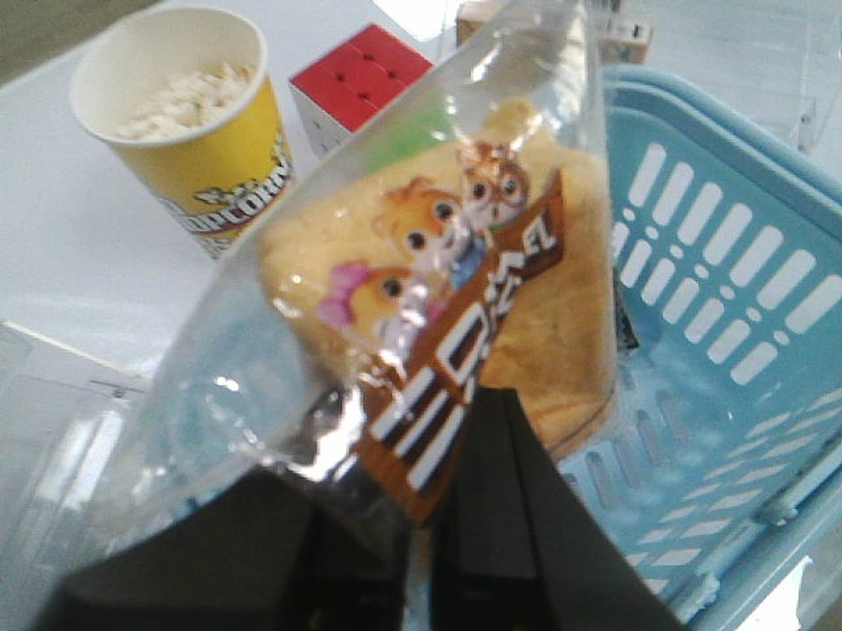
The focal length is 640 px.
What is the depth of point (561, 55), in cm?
12.8
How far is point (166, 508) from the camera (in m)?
0.107
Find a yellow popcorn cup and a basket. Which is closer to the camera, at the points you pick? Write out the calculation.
Yellow popcorn cup: at (215, 174), depth ≈ 40.8 cm
Basket: at (697, 529), depth ≈ 29.3 cm
Depths: 29.3 < 40.8
Closer: basket
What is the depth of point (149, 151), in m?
0.376
